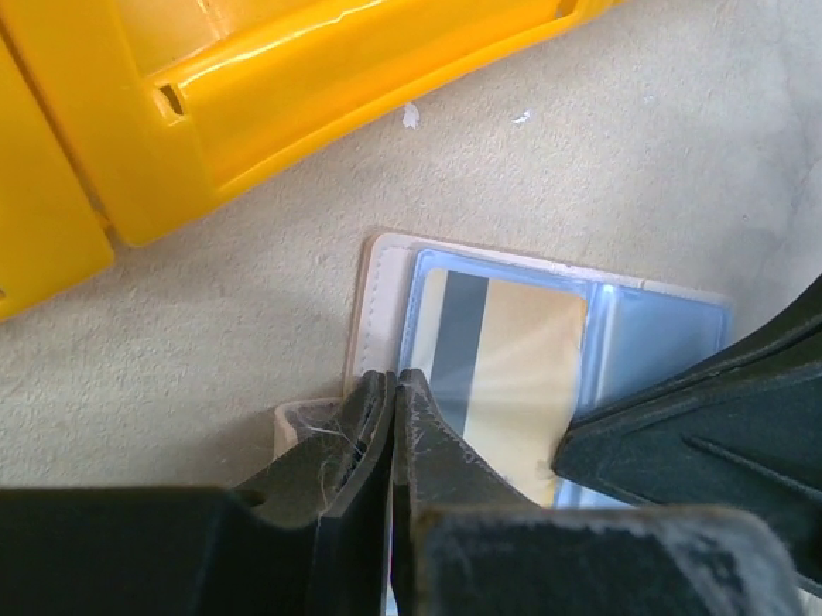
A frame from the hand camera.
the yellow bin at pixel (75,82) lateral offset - 3.1 cm left
